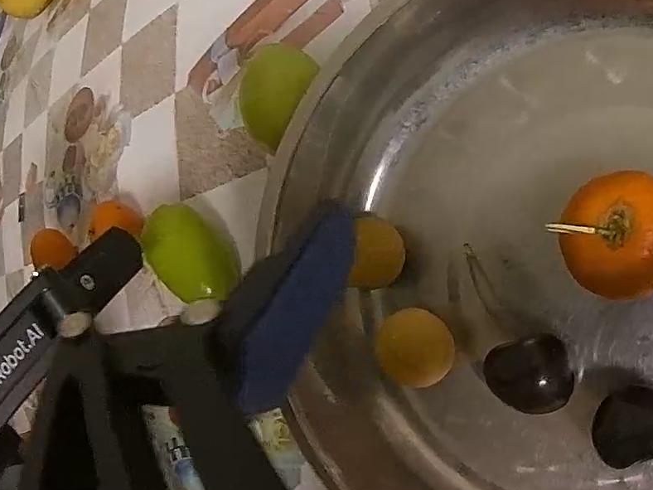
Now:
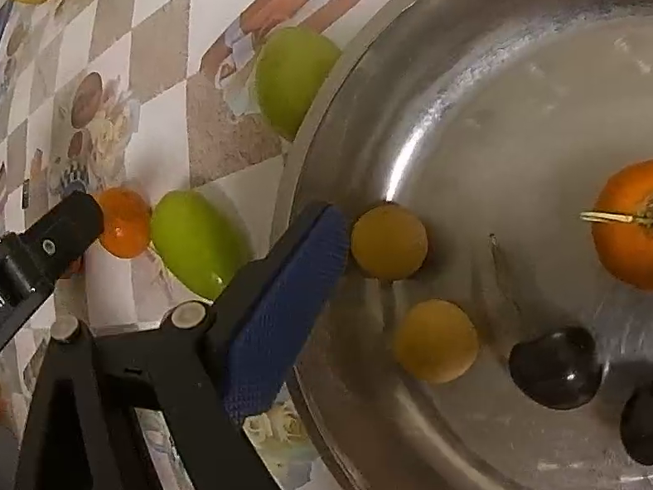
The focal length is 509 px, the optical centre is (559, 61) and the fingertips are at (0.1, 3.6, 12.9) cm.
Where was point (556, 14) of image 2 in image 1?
[527, 27]
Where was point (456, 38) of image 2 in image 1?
[431, 52]
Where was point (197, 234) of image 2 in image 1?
[187, 244]
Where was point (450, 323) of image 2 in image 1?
[428, 331]
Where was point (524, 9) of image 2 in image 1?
[496, 23]
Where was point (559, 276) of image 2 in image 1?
[533, 284]
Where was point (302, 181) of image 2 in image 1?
[284, 194]
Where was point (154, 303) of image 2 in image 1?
[148, 310]
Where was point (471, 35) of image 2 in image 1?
[445, 49]
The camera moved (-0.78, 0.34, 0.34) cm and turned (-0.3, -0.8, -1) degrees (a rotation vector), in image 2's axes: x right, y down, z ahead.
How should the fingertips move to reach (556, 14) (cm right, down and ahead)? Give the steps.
In image 1: (527, 27)
Lens distortion: small
Without the rotation = (527, 27) rotated by (0.3, 0.8, 1) degrees = (535, 24)
Disparity in x = 535 - 556 = -21 px
Pixels from centre = 535 - 559 = -24 px
Depth = (focal length * move right - pixels from centre * move ahead) / disparity = (509 * (-0.78) - (-24) * 0.34) / (-21) = (-397.02 - (-8.16)) / (-21) = -388.86 / (-21) = 18.5 cm
Right of the camera = (x - centre x) * depth / focal length = (556 - 559) * 18.5 / 509 = -0.1 cm
Down from the camera = (y - centre y) * depth / focal length = (14 - 61) * 18.5 / 509 = -1.7 cm
Offset = (right, down, depth) - fingertips = (-0.1, -1.7, 18.5) - (0.1, 3.6, 12.9) = (-0.2, -5.3, 5.6) cm
Between the fingers? no
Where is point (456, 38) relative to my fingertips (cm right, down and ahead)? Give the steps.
In image 1: (431, 52)
Lens distortion: too large to triangulate
Estimated depth: about 17.2 cm
Right of the camera = (x - centre x) * depth / focal length = (456 - 559) * 17.2 / 509 = -3.5 cm
Down from the camera = (y - centre y) * depth / focal length = (38 - 61) * 17.2 / 509 = -0.8 cm
Offset = (right, down, depth) - fingertips = (-3.5, -0.8, 17.2) - (0.1, 3.6, 12.9) = (-3.6, -4.4, 4.3) cm
Between the fingers? no
